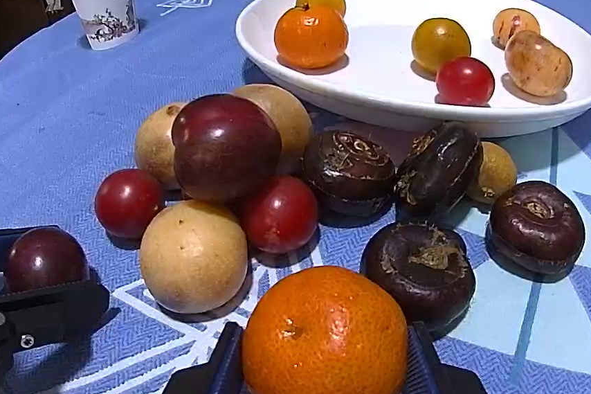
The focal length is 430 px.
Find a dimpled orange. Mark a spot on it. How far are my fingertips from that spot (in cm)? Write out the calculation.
Where the fingertips would meet: at (330, 343), depth ≈ 12.9 cm
Dimpled orange: at (324, 349), depth ≈ 10.1 cm
Forward = object depth − fingertip depth = 10.1 − 12.9 = -2.8 cm
Right of the fingertips ≈ -0.2 cm
Down from the fingertips ≈ -0.6 cm
Distance = √(forward² + right² + down²) = √((-2.8)² + (-0.2)² + (-0.6)²) = 2.9 cm
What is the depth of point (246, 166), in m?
0.143
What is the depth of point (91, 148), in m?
0.230
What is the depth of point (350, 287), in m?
0.111
